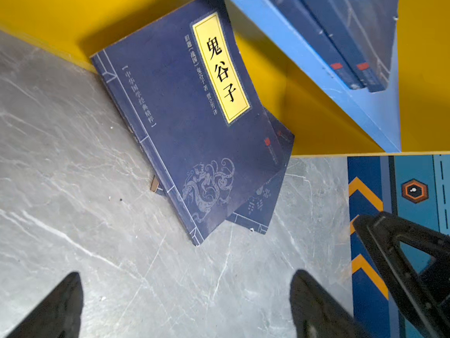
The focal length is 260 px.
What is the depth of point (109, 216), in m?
0.207
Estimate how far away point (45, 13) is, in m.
0.179
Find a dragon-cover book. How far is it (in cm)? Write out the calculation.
Location: (180, 134)
Opposite edges: (153, 22), (249, 198)
Apparent size = √((249 − 153)² + (198 − 22)²) = 200 px
Physical size ≈ 18.4 cm
Distance from the camera = focal length × physical size ÷ apparent size = 260 × 18.4 ÷ 200 = 23.9 cm
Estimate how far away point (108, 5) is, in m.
0.211
